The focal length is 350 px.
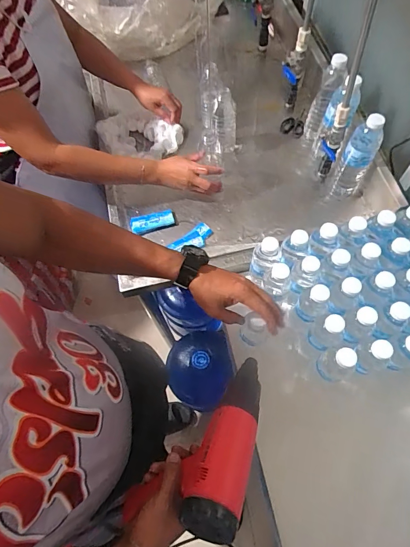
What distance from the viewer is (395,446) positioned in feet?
2.153

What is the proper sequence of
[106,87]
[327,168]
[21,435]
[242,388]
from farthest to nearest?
[106,87]
[327,168]
[242,388]
[21,435]

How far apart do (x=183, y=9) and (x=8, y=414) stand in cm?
122.4

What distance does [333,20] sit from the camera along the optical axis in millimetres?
1141

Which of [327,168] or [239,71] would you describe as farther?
[239,71]

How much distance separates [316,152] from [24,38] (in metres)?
0.698

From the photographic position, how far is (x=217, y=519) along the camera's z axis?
394 mm

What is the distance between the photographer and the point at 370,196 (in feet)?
2.755

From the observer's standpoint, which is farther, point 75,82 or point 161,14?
point 161,14

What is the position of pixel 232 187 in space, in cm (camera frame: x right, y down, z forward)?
(6.9, -21.9, 90.5)

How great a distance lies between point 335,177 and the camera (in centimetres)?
85.1

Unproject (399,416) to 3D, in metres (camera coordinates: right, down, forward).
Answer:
(0.376, 0.276, 0.685)

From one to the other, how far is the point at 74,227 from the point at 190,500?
15.11 inches

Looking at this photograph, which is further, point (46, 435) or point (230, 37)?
point (230, 37)

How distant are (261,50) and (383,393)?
1009 mm

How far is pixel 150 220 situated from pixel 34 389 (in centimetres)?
55.9

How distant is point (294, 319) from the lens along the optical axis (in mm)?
775

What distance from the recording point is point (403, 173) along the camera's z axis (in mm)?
761

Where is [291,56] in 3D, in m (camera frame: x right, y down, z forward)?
(0.210, -0.529, 0.862)

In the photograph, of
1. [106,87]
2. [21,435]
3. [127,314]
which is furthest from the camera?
[127,314]

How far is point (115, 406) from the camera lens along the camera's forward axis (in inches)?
18.51

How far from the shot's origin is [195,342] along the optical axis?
4.205ft

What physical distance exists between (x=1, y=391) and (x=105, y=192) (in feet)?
2.207
